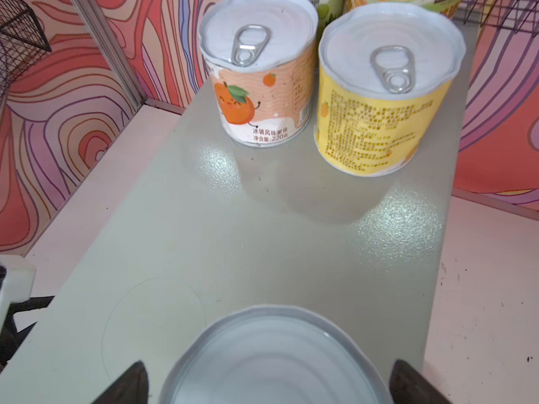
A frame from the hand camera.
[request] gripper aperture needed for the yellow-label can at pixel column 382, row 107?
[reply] The yellow-label can at pixel column 382, row 107: about 7 centimetres.
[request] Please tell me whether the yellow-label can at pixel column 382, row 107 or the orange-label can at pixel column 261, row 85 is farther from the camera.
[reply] The orange-label can is further away.
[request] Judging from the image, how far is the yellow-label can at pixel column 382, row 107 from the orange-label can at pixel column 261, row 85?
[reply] Approximately 7 centimetres.
